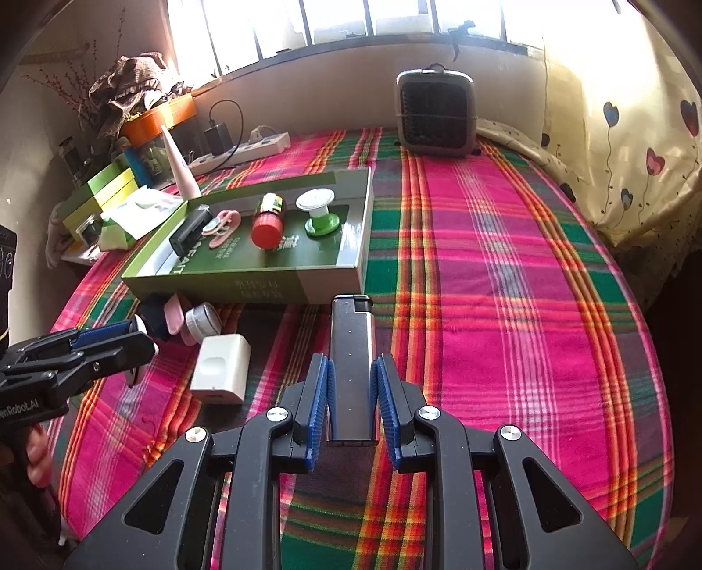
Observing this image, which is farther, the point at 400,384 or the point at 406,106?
the point at 406,106

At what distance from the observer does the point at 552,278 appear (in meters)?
0.168

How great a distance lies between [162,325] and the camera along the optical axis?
0.589ft

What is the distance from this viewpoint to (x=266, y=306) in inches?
7.66

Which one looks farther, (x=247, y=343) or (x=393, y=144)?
(x=393, y=144)

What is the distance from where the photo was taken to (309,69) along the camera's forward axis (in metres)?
0.447

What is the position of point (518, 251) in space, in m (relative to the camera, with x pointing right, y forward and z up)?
(0.143, 0.194, 0.036)

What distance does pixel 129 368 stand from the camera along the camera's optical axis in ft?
0.352

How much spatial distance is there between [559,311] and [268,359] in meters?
0.203

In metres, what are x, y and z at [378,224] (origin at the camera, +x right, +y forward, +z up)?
(0.027, 0.242, 0.064)

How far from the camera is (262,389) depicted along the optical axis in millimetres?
150

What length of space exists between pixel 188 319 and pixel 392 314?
0.455ft

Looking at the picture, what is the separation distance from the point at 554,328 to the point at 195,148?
2.939 feet

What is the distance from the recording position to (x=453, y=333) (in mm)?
155

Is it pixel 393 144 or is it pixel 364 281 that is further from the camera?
pixel 393 144

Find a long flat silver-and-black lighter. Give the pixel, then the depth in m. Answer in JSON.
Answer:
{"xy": [353, 355], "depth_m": 0.123}

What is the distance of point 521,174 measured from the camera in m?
0.293

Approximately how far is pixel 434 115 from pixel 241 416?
0.399 meters
